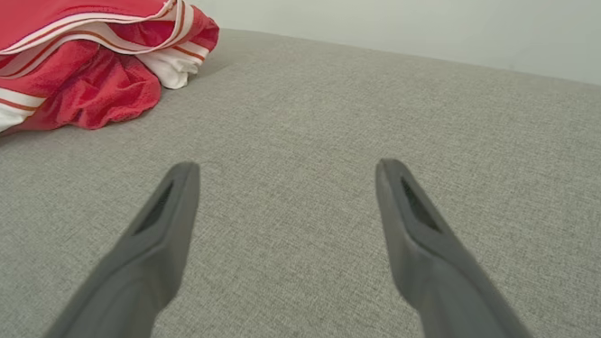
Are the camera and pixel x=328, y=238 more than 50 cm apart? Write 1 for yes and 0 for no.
0
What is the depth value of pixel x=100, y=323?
About 6.9 cm.
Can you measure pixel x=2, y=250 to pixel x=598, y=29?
About 60.9 cm.
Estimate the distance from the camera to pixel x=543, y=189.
About 24.0 cm.
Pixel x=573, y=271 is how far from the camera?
About 19.6 cm.
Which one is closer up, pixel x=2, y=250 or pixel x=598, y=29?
Pixel x=2, y=250.
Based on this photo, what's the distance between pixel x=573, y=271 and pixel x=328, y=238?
About 11.5 cm.
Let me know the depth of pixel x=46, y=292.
About 24.1 cm.
